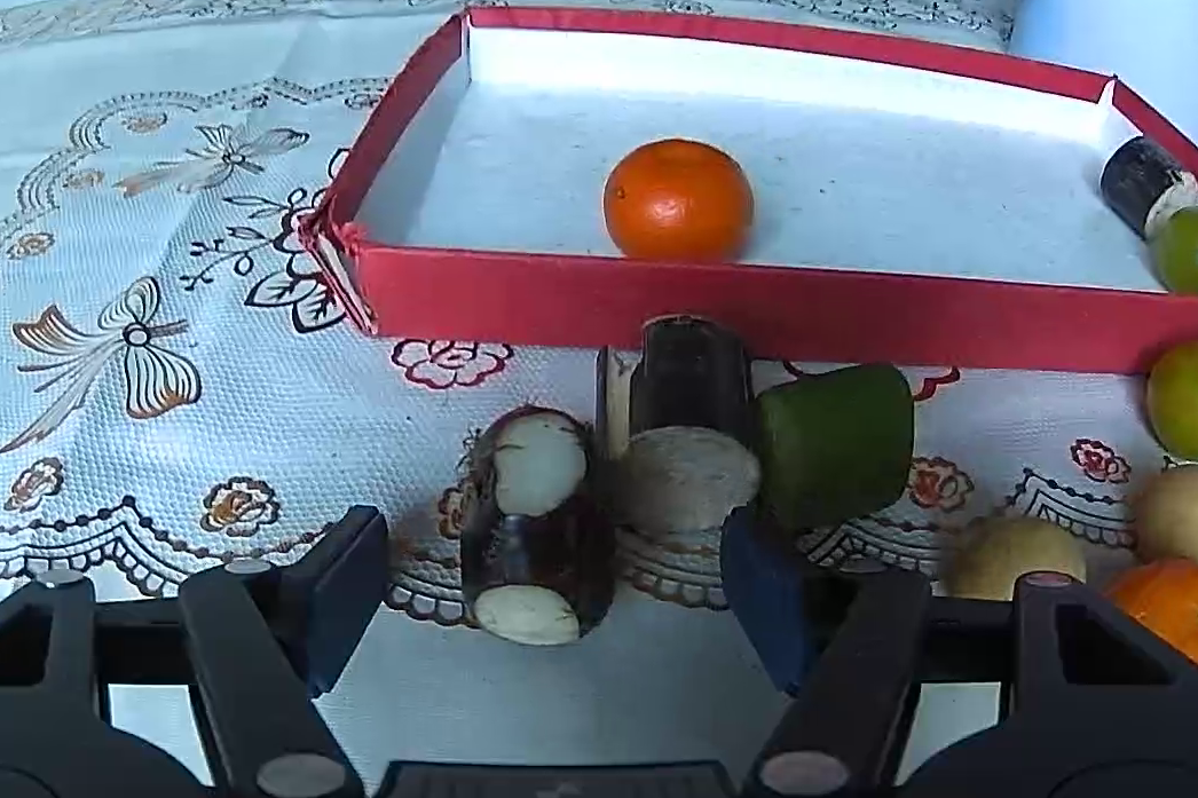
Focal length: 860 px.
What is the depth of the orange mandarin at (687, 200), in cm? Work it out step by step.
True size ≈ 4.2 cm
Opposite edges: (602, 196), (752, 204)
Size in pixels = sqrt((752 - 602)^2 + (204 - 196)^2) = 150 px
Depth = focal length * true size / size in pixels = 860 * 4.2 / 150 = 24.1 cm
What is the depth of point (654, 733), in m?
0.136
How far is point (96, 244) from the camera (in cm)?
25.9
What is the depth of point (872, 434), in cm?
16.2
